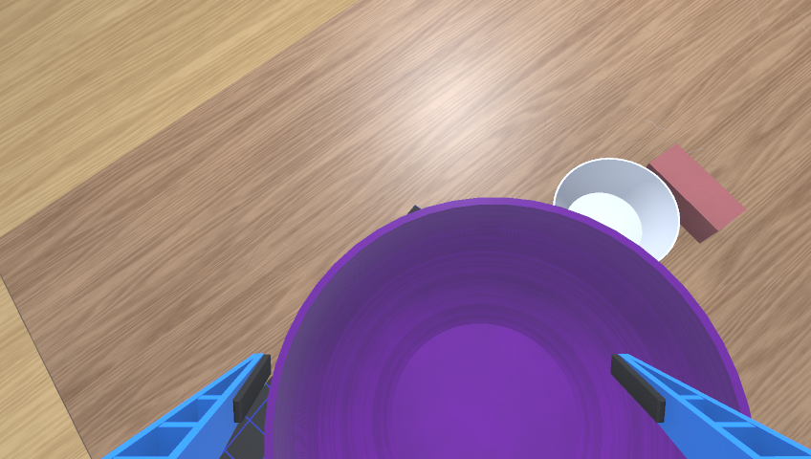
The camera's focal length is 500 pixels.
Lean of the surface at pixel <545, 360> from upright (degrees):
90
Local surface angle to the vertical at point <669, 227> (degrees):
22
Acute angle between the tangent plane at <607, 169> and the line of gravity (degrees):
23
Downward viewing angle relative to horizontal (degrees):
69
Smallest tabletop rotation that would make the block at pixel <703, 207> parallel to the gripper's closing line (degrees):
55
